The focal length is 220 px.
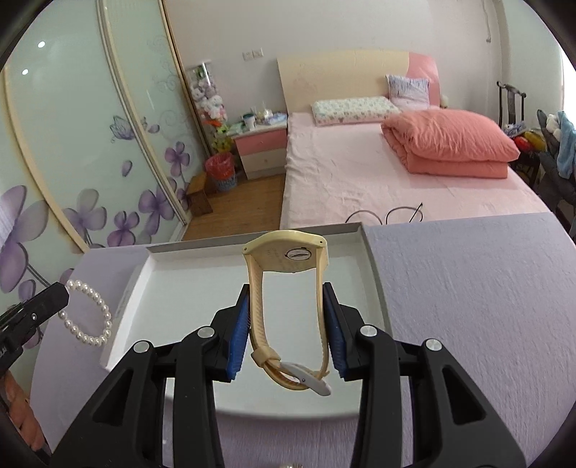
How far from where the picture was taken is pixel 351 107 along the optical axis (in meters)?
1.44

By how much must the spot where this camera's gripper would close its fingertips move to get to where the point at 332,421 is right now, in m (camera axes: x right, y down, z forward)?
(0.037, 0.125, 0.007)

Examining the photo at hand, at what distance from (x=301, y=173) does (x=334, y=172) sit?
0.16 metres

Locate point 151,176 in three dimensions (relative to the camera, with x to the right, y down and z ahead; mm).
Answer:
(-947, -399, 1301)

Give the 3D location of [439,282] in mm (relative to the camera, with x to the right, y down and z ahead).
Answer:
(175, 56, 207)

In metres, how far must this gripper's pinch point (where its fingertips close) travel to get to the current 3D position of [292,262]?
0.02

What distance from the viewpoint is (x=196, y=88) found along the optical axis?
1.49 m

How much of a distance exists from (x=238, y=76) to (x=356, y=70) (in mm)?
1045

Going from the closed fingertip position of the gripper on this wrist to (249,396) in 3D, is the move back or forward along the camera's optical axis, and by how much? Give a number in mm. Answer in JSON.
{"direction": "forward", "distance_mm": 34}

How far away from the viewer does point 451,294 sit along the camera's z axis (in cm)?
19.2

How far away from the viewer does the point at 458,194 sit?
733mm

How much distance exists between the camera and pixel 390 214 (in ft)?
2.38

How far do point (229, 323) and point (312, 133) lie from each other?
150.4 cm

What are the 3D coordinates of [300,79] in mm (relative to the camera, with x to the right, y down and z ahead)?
(112, -1314, 1561)

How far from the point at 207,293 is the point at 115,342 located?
0.16 meters

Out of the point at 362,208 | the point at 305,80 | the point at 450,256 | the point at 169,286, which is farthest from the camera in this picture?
the point at 305,80

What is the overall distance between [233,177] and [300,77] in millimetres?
1071

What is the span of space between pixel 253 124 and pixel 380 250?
1773 mm

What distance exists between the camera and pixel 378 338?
6.5 cm

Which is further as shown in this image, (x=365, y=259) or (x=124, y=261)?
(x=124, y=261)

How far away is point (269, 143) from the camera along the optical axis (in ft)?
5.64

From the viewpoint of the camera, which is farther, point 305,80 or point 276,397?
point 305,80

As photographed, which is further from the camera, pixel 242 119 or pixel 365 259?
pixel 242 119

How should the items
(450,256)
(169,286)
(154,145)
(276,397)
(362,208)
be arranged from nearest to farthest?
(276,397) → (450,256) → (169,286) → (362,208) → (154,145)

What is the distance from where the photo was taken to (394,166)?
0.95 m

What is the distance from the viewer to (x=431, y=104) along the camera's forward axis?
148.4 cm

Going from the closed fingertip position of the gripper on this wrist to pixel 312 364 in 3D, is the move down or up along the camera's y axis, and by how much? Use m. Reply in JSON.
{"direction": "down", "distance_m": 0.084}
